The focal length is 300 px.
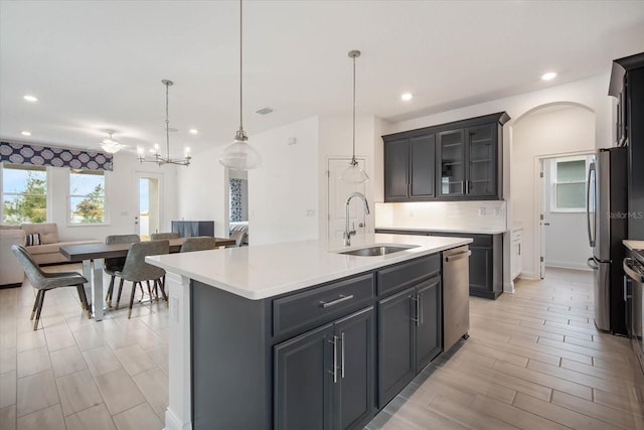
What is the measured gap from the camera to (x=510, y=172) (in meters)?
4.17

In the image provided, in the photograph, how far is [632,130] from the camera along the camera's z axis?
2.49 m

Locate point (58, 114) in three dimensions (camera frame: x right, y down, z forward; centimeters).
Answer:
(-417, -159, 477)

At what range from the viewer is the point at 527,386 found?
199 cm

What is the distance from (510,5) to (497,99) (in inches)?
86.3

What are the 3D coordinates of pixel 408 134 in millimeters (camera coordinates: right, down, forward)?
(1374, -1286, 4809)

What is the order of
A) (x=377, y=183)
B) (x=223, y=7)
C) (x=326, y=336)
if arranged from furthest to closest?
(x=377, y=183) → (x=223, y=7) → (x=326, y=336)

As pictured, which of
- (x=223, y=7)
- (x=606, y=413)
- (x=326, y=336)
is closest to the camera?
(x=326, y=336)

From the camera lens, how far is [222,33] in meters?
2.62

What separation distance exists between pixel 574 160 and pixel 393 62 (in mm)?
4898

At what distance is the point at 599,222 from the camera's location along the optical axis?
2822mm

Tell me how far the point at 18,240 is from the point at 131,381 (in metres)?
4.38

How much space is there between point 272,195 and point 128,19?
3.61 metres

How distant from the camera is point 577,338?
107 inches

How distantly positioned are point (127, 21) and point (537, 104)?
4.64 metres

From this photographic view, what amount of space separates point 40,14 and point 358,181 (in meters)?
2.94

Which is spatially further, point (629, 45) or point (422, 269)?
point (629, 45)

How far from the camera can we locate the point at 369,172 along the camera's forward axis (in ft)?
16.2

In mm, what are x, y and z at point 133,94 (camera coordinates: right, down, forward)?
(-2500, -1600, 3990)

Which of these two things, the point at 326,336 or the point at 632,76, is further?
the point at 632,76

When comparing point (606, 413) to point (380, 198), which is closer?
point (606, 413)

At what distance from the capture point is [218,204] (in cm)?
735

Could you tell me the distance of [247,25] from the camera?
8.25ft
